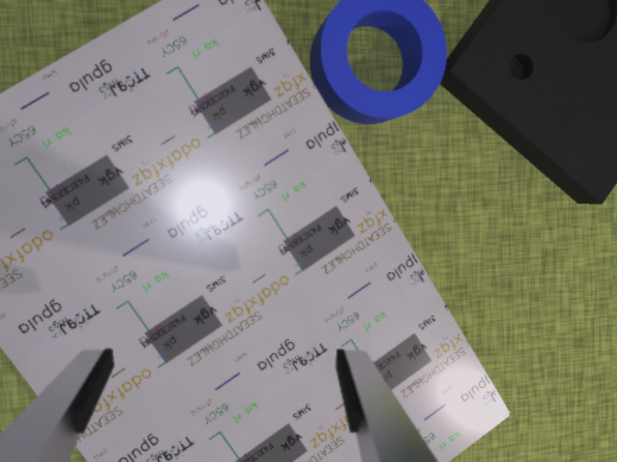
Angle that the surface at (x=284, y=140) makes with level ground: 0°
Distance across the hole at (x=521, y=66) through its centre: 0.011 m
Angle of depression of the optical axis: 76°
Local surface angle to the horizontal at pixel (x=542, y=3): 0°
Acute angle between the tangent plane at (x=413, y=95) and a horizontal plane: 0°
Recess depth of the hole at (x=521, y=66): 0.006 m
